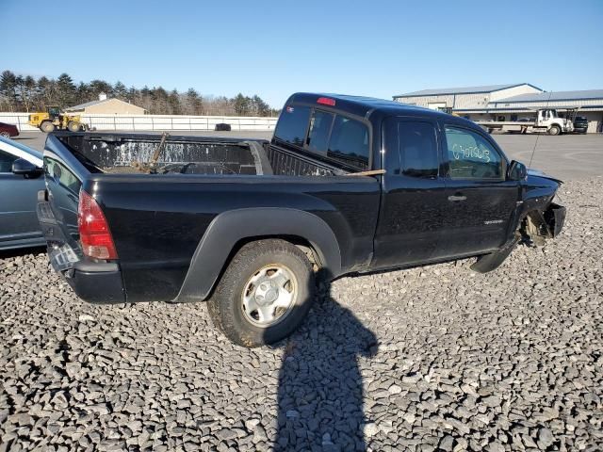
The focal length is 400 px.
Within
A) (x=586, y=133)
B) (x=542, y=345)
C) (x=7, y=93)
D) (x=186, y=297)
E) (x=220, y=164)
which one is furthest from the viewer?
(x=7, y=93)

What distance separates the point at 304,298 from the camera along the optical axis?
317 cm

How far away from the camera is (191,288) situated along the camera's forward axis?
2729 millimetres

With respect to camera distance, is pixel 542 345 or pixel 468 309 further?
pixel 468 309

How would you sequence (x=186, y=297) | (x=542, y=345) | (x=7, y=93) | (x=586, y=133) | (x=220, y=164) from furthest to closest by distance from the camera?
(x=7, y=93), (x=586, y=133), (x=220, y=164), (x=542, y=345), (x=186, y=297)

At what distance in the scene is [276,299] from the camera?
3.14 metres

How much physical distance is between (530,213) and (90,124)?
4515 centimetres

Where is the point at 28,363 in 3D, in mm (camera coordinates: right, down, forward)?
(-1920, 965, 2781)

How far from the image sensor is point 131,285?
2547 mm

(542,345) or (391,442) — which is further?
(542,345)

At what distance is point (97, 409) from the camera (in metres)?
2.39

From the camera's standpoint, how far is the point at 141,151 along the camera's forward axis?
435 cm

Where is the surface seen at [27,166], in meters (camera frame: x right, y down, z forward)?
(-3.03, -0.66, 4.37)

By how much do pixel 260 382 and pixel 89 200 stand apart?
63.9 inches

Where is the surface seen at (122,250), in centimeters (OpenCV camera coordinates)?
(-111, 16, 245)

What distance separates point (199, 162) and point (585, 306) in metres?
4.45

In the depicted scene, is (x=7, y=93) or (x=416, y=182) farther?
(x=7, y=93)

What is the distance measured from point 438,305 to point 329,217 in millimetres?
1723

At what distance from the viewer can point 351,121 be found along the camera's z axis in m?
3.65

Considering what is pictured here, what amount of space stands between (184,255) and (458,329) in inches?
98.3

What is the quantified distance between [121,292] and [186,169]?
2.24 m

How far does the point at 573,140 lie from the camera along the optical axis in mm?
32406

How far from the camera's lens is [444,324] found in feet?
11.9
